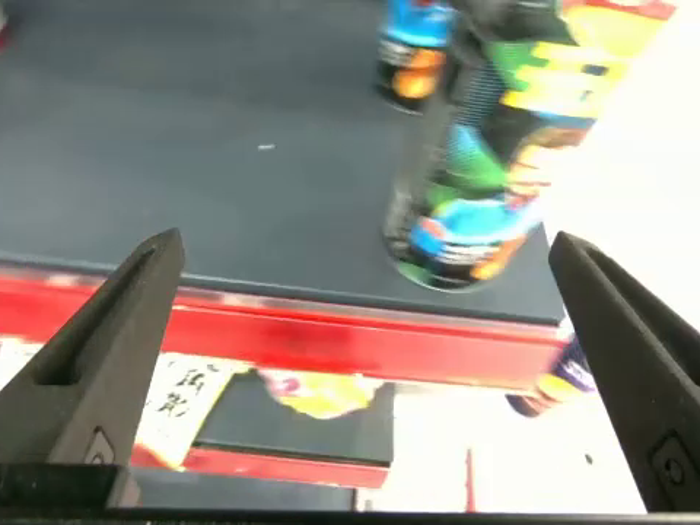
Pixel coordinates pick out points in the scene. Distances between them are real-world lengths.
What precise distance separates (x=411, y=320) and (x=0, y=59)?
302mm

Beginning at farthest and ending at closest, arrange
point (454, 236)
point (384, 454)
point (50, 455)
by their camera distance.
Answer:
point (384, 454)
point (454, 236)
point (50, 455)

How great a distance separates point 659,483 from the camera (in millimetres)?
83

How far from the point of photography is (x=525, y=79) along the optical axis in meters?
0.145

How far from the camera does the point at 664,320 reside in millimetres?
91

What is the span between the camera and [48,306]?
0.216m

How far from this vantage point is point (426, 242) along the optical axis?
21.3cm

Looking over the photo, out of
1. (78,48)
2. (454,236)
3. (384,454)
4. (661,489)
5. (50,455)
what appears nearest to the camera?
(50,455)

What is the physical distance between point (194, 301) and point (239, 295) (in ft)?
0.068

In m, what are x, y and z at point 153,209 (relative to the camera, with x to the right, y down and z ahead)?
(-0.102, -0.028, 0.242)

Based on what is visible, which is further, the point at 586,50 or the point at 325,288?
the point at 325,288

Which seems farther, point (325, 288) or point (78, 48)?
point (78, 48)

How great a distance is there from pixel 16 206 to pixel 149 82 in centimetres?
11.6

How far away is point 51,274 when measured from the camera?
21.3 cm

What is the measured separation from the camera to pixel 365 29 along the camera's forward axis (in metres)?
0.362

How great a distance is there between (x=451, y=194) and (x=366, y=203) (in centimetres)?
8.1

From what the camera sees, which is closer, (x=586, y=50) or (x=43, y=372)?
(x=43, y=372)

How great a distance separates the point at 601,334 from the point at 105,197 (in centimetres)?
23.3

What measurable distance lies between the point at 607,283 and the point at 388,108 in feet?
0.779

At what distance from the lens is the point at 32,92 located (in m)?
0.278

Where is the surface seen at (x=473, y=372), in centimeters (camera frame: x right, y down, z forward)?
(6.3, 5.7, 25.1)

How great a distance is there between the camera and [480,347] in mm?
239

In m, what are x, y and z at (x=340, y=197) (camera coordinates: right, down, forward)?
(-0.006, -0.036, 0.262)
